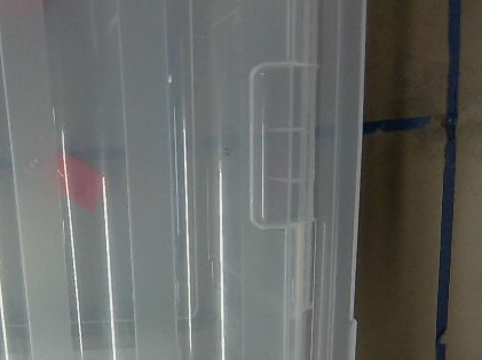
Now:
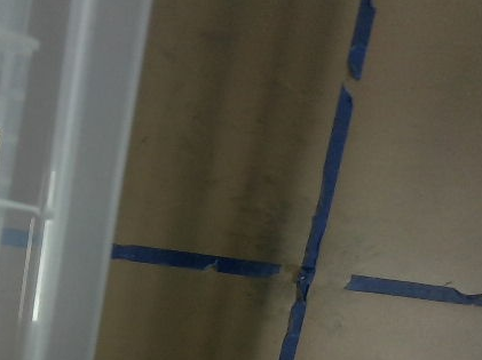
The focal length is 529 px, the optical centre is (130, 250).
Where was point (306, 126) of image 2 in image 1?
[429, 12]
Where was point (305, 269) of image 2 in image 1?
[449, 115]
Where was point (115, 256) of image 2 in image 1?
hidden
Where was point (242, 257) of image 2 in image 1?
[401, 117]
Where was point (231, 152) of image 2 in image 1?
[379, 44]
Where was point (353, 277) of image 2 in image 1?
out of view
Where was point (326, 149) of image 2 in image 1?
[448, 24]
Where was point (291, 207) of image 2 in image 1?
[430, 72]
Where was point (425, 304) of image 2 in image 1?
out of view
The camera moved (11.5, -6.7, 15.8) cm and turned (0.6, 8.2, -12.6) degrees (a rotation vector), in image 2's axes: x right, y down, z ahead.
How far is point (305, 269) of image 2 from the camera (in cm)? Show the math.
Match in image 1: (449, 115)
Lens distortion: small
With the camera's turn undone = (449, 115) rotated by (-0.6, -8.2, 12.6) degrees = (372, 190)
Disparity in y = 190 − 269 = -79 px
Pixels from centre = 190 − 250 = -60 px
Depth = (focal length × move down − pixels from centre × move ahead) ÷ disparity = (529 × (-6.7) − (-60) × 15.8) ÷ (-79) = (-3544.3 − (-948)) ÷ (-79) = -2596.3 ÷ (-79) = 32.9 cm
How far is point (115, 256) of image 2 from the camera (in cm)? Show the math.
Match in image 1: hidden, so can't triangulate
Estimated depth ≈ 31.7 cm
